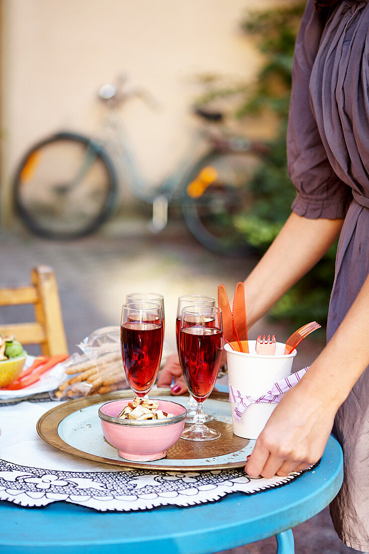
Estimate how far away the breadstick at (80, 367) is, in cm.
180.4
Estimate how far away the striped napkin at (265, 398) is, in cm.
158.0
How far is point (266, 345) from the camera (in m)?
1.623
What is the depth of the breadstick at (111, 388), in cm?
181.4
